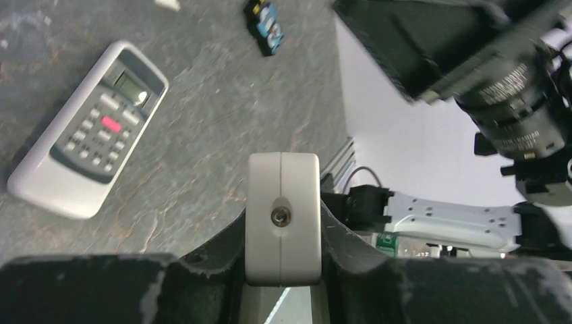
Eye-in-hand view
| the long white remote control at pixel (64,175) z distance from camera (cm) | 19 |
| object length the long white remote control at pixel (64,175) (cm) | 13 |
